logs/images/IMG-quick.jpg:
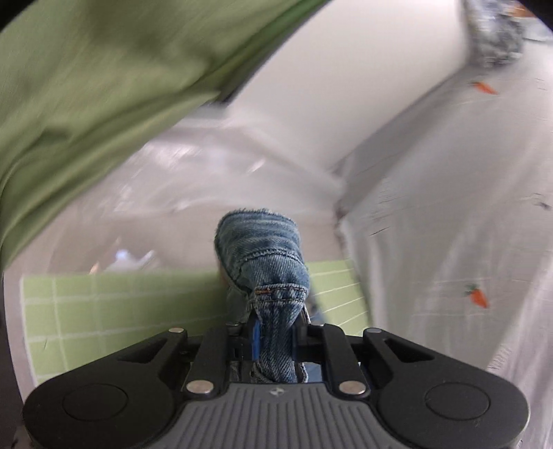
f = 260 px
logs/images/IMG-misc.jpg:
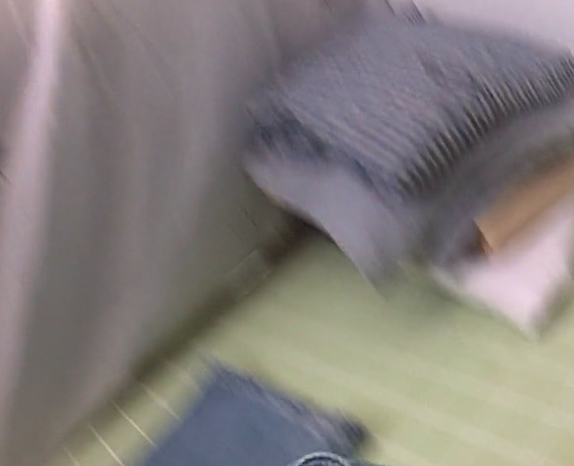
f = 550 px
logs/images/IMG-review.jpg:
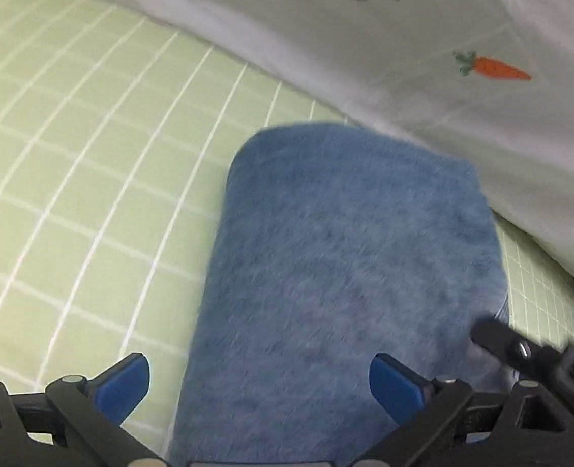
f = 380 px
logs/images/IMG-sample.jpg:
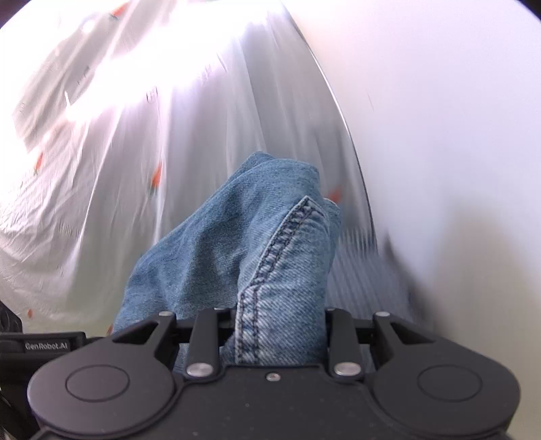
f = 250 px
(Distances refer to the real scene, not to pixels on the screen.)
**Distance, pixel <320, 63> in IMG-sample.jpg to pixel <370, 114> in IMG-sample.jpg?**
It's about 18.6 centimetres.

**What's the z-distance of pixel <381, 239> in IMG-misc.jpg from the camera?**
43.3 centimetres, roughly.

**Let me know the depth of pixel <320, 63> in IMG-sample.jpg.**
43.6 centimetres from the camera.

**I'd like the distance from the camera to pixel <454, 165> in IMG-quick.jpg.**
Close to 46.1 centimetres.

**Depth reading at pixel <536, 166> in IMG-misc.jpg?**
Its depth is about 42.8 centimetres.

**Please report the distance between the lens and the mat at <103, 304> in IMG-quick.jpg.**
Somewhere near 22.7 centimetres.

